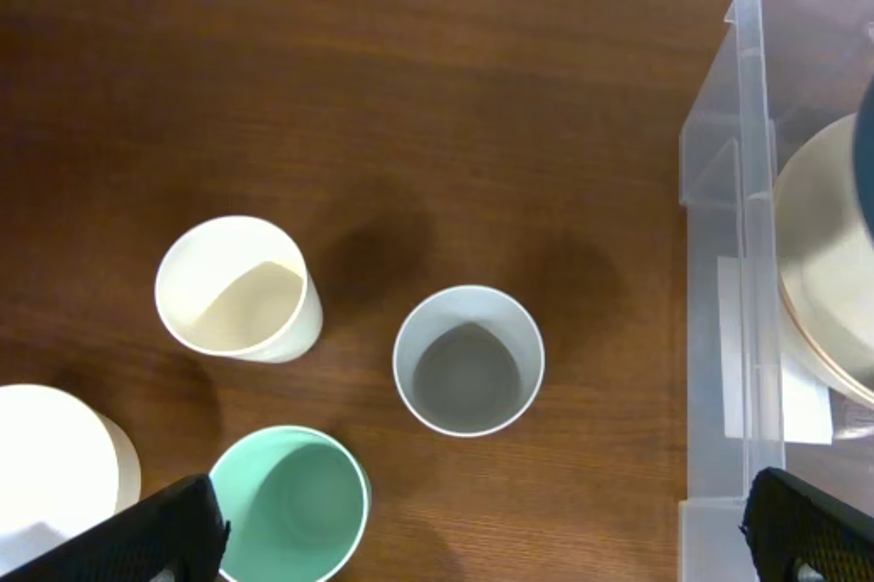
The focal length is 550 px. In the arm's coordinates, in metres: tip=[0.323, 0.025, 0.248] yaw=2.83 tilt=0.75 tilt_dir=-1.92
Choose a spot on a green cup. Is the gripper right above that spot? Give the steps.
Green cup: at (291, 481)
Spot straight below the gripper: (474, 483)
Gap right in the image ≈ -0.112 m
Gap up in the image ≈ 0.001 m
Image right, in the arm's axes = (cos(yaw), sin(yaw)) = (cos(2.83), sin(2.83)) = (-0.952, 0.307)
Image up, in the arm's axes = (-sin(yaw), cos(yaw)) = (-0.307, -0.952)
Move = gap right * image right + gap up * image up = -0.112 * (-0.952, 0.307) + 0.001 * (-0.307, -0.952) = (0.106, -0.035) m
New position = tip + move = (0.323, 0.025) + (0.106, -0.035) = (0.429, -0.010) m
Distance to move = sqrt(0.106^2 + (-0.035)^2) = 0.112 m
Lined up (within 0.02 m)? 0.112 >= 0.02, so no
